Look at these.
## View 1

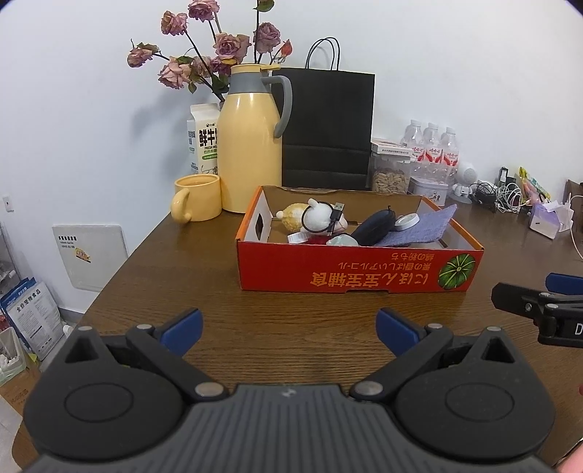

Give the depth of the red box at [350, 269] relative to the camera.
31 cm.

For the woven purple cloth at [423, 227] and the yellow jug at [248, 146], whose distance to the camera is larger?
The yellow jug.

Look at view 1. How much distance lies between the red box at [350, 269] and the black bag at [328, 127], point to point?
44 cm.

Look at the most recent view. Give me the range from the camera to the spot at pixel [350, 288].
33 cm.

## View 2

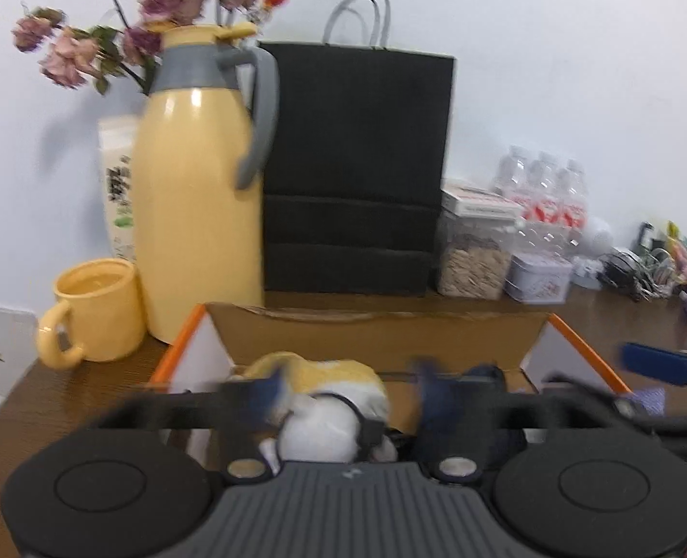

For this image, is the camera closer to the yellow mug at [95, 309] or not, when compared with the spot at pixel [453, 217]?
Yes.

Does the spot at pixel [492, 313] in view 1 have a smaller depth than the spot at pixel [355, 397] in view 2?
No.

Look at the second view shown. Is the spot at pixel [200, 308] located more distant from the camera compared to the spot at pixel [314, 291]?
No.

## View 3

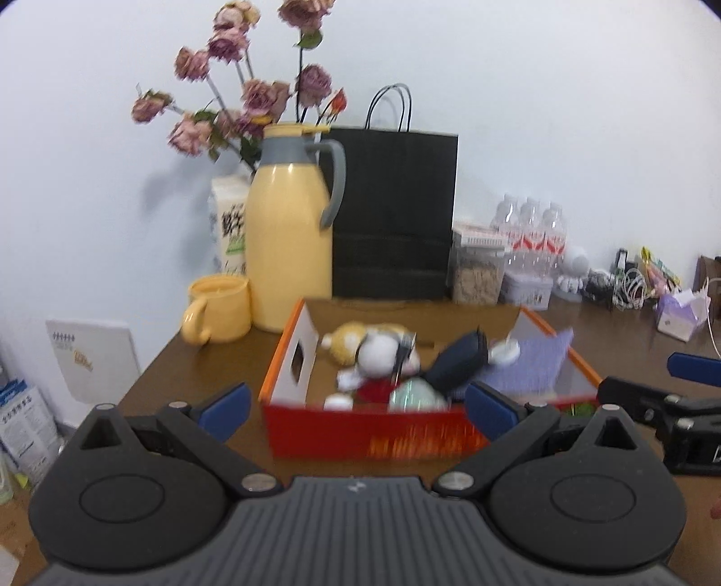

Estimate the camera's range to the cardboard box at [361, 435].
26 cm.

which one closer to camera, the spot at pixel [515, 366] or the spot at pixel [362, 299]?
The spot at pixel [515, 366].

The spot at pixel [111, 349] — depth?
81 cm.

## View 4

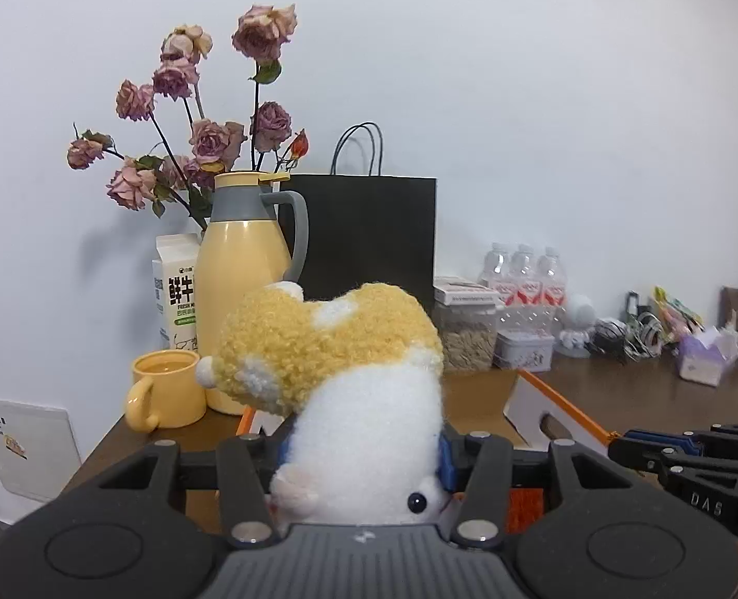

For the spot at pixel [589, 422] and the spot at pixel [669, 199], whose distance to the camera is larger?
The spot at pixel [669, 199].

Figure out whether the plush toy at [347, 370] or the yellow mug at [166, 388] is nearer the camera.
The plush toy.

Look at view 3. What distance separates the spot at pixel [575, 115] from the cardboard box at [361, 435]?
85 cm.

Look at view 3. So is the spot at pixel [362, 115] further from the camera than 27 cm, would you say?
Yes.

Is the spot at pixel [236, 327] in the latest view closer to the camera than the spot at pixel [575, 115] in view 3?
Yes.

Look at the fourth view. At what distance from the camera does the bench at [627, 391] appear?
55 cm.

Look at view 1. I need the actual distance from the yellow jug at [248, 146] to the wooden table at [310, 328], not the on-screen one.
37 cm.

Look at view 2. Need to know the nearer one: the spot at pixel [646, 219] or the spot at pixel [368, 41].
The spot at pixel [368, 41].

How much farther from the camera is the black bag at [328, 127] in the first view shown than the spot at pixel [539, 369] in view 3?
36 cm.

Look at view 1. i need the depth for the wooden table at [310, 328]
28 cm.

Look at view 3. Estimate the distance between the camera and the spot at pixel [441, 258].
62 cm.

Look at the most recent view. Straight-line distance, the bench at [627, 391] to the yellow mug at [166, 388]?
71 cm.

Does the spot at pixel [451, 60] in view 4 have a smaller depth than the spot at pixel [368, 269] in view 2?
No.

